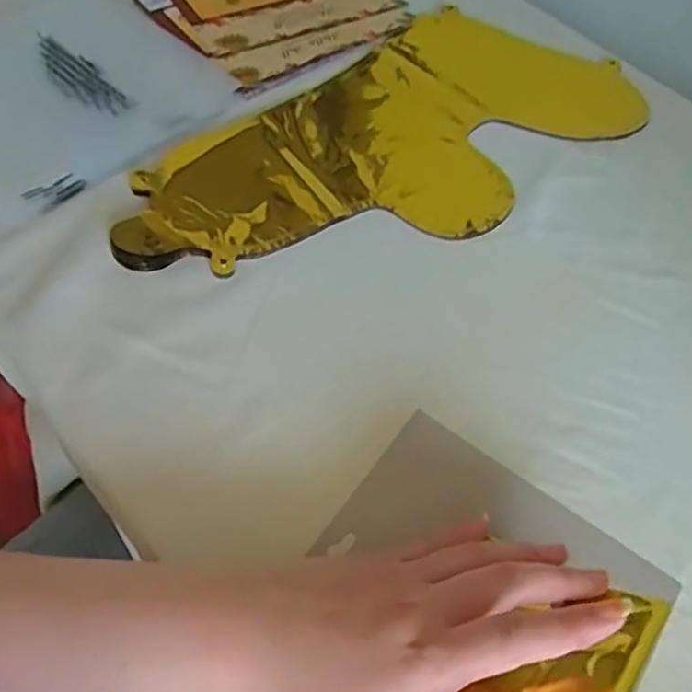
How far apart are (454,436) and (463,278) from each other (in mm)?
113

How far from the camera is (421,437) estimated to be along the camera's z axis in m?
0.392

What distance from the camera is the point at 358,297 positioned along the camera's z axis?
437mm

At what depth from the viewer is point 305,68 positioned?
560mm

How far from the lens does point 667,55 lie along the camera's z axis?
1034mm

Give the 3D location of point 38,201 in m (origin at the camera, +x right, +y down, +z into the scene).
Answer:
(-0.207, -0.097, 0.464)

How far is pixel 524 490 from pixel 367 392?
10.2 centimetres

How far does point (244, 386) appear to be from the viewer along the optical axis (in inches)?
15.50

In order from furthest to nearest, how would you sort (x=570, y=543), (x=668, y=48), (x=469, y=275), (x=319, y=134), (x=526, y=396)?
(x=668, y=48)
(x=319, y=134)
(x=469, y=275)
(x=526, y=396)
(x=570, y=543)

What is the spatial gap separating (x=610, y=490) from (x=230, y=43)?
1.465 feet

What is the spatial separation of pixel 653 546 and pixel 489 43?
445mm

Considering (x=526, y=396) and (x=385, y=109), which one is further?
(x=385, y=109)

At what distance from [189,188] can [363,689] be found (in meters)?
0.329

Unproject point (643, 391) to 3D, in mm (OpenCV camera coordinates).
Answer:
(182, 28, 419)

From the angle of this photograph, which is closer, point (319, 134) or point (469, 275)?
point (469, 275)

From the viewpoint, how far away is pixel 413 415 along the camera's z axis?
39.9cm

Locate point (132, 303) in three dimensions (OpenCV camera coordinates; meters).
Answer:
(-0.131, -0.026, 0.425)

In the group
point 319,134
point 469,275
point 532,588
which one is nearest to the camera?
point 532,588

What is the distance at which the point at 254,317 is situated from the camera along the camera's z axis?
424mm

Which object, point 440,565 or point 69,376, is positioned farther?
point 69,376

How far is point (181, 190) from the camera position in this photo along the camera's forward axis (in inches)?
18.25

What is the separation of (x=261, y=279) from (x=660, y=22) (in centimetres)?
87.6

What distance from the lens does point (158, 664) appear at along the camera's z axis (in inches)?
11.47
